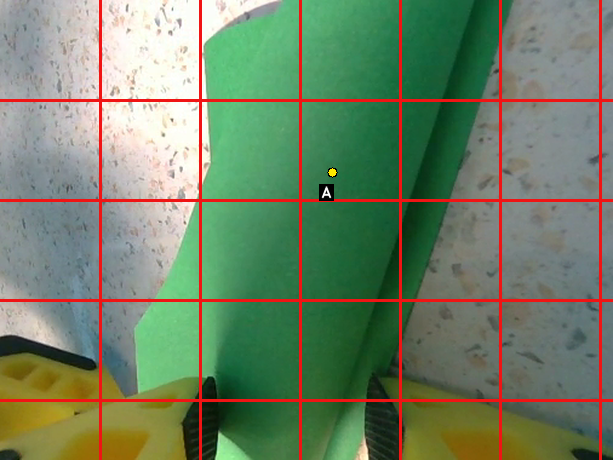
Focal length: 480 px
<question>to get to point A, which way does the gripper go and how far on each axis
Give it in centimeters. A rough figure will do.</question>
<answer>1 to the right, 4 up, 1 forward</answer>
